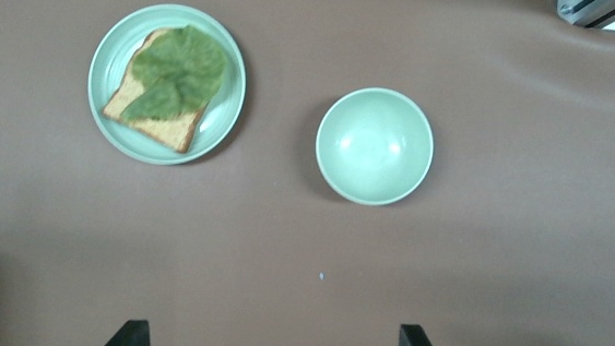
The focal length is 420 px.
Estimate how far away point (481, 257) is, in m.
0.541
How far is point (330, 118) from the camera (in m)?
0.504
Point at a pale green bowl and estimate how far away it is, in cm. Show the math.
Position in the image: (375, 143)
Endpoints: (316, 146), (433, 146)
Size in the image = 433 - 316 = 117 px
Physical size ≈ 13.6 cm
Depth = focal length × physical size / size in the image = 420 × 13.6 / 117 = 48.8 cm
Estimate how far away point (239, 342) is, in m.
0.550
